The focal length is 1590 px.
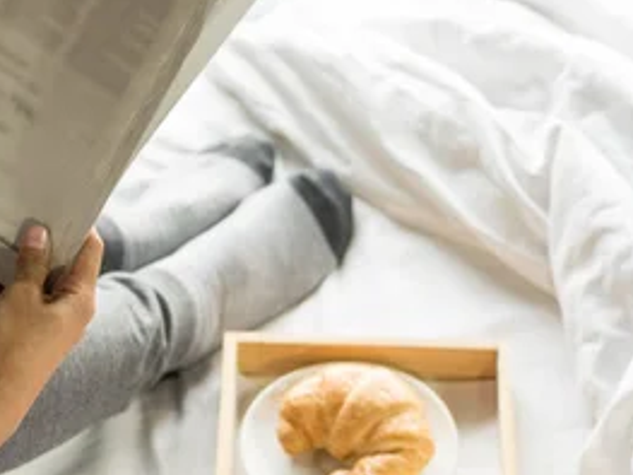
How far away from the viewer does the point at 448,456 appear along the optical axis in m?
1.10

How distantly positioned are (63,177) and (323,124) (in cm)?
50

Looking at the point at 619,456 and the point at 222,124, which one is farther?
the point at 222,124

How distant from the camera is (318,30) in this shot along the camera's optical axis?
1454 millimetres

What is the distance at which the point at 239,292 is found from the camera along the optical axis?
1.23 metres

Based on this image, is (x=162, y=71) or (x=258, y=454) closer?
(x=162, y=71)

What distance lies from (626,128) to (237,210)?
0.32 m

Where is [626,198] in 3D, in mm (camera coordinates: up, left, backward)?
(28, -226, -1174)

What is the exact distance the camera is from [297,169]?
1398 mm

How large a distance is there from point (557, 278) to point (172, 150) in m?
0.41

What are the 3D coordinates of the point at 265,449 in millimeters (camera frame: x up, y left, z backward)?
(-148, 35, -1112)

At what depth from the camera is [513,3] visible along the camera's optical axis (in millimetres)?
1410

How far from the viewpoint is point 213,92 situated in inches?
58.4

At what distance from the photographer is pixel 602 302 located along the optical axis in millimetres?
1149

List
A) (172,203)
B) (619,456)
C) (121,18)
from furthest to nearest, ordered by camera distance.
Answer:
(172,203)
(619,456)
(121,18)

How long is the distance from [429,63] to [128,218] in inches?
11.5

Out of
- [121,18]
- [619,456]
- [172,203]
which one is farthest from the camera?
[172,203]

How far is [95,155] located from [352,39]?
538mm

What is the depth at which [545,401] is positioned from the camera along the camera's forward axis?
1.17 m

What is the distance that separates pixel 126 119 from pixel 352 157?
0.48m

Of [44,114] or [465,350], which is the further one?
[465,350]

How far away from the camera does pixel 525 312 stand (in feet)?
4.10

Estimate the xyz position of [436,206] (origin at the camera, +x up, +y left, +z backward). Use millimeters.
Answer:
(25, -98, -1304)
